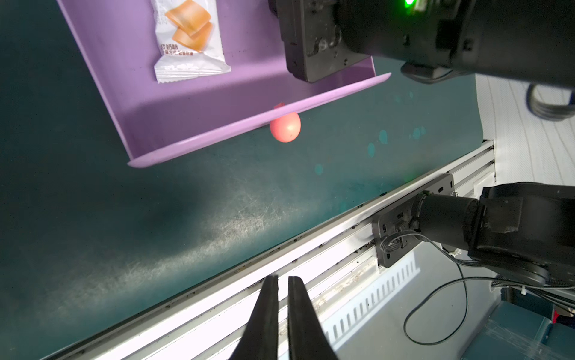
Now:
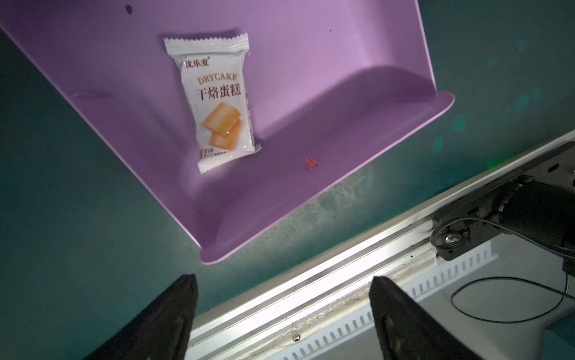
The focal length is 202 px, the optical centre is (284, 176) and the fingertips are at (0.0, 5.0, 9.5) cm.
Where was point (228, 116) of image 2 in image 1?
[197, 15]
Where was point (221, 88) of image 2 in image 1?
out of view
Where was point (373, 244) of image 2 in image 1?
[323, 244]
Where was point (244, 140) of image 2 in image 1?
[214, 46]
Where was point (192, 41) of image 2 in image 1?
out of view
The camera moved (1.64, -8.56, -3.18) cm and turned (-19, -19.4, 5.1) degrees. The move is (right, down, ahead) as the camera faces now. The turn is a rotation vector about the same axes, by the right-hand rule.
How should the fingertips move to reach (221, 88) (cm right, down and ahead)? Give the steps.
In image 1: out of view, so can't triangulate
Depth by eye ≈ 14.5 cm
Right of the camera ≈ -4.5 cm
Down from the camera ≈ -5.9 cm
From the fingertips = (right, down, depth) - fingertips = (-4.5, -5.9, 14.5) - (0.0, 5.0, 9.5) = (-4.5, -10.9, 5.0) cm
Would the fingertips close on that exact spot? no
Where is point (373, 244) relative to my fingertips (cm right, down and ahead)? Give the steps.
In image 1: (323, 244)
Lens distortion: small
Without the rotation = (323, 244) rotated by (19, 19.4, -5.1) degrees = (402, 171)
Shift in y = 171 - 244 = -73 px
Pixels from centre = 171 - 176 = -5 px
Depth = (focal length * move down - pixels from centre * move ahead) / shift = (202 * (-8.56) - (-5) * (-3.18)) / (-73) = (-1729.12 - 15.9) / (-73) = -1745.02 / (-73) = 23.9 cm
Right of the camera ≈ 10.6 cm
Down from the camera ≈ 7.7 cm
From the fingertips = (right, down, depth) - fingertips = (10.6, 7.7, 23.9) - (0.0, 5.0, 9.5) = (10.6, 2.7, 14.4) cm
Would the fingertips close on that exact spot? no
